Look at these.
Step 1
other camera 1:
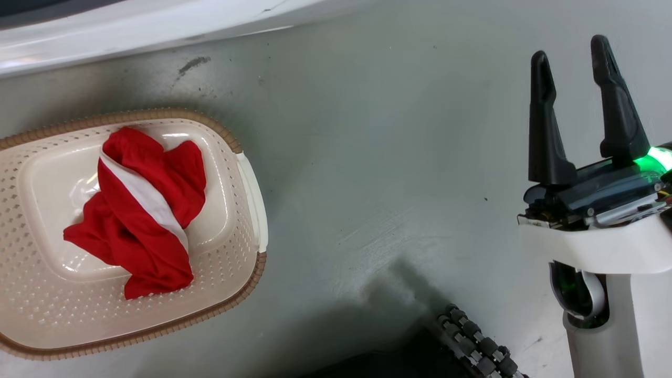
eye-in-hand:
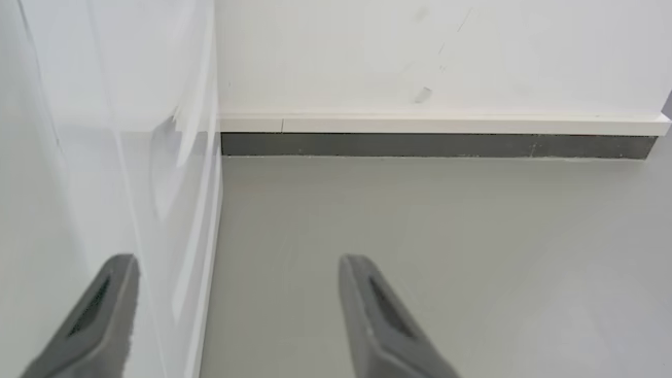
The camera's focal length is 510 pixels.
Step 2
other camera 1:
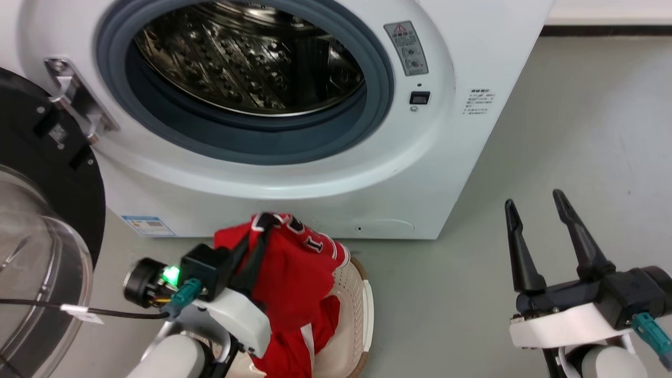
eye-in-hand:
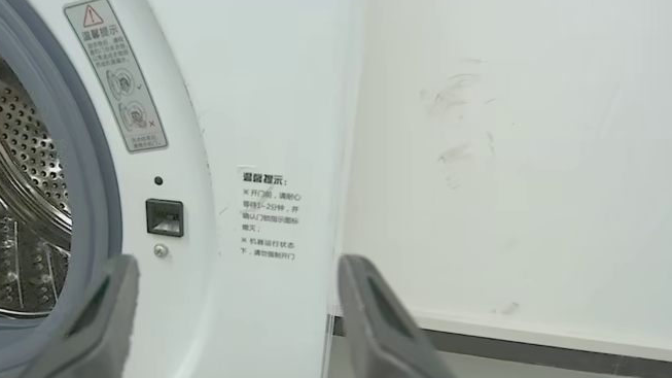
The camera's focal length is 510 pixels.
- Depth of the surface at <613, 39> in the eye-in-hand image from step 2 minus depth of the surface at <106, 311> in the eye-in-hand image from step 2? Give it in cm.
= 72.1
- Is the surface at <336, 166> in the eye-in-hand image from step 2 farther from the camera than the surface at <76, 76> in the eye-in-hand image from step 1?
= Yes.
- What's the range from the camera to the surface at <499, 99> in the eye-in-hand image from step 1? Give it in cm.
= 83.6
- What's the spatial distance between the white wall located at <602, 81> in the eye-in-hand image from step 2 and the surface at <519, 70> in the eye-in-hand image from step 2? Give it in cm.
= 11.3
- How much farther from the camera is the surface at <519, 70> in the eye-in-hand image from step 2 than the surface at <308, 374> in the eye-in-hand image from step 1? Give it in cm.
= 29.6
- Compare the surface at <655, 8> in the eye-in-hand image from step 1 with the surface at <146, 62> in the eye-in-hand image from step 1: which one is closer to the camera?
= surface at <146, 62> in the eye-in-hand image from step 1
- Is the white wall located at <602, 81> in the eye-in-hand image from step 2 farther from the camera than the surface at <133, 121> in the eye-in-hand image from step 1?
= Yes.
